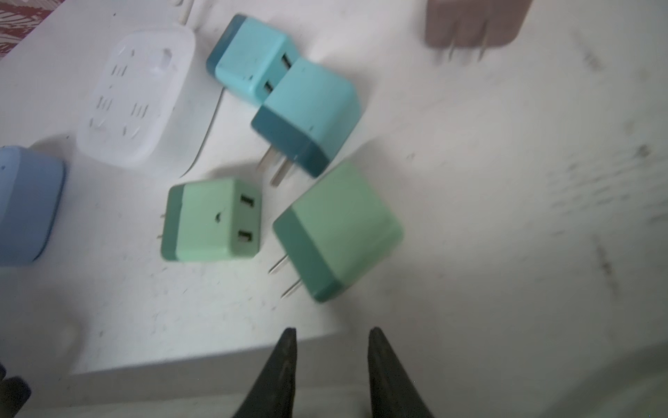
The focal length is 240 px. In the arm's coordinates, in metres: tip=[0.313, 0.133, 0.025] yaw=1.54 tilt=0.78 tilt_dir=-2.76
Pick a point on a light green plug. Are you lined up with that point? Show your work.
Light green plug: pixel (213, 220)
Going straight down, the gripper lands at: (344, 327)
Gap right in the picture ≈ -0.059 m
Gap up in the picture ≈ 0.047 m
Picture right, in the arm's axes = (cos(yaw), sin(yaw)) = (cos(1.54), sin(1.54)) = (0.031, 1.000)
Picture up, in the arm's axes = (-sin(yaw), cos(yaw)) = (-1.000, 0.031)
Move = gap right × picture right + gap up × picture up = -0.059 × (0.031, 1.000) + 0.047 × (-1.000, 0.031) = (-0.049, -0.058) m
Target = tip + move = (0.313, 0.133) + (-0.049, -0.058) = (0.264, 0.075) m
Length of the move = √((-0.049)² + (-0.058)²) = 0.076 m
Lined up (within 0.02 m)? 0.076 ≥ 0.02, so no
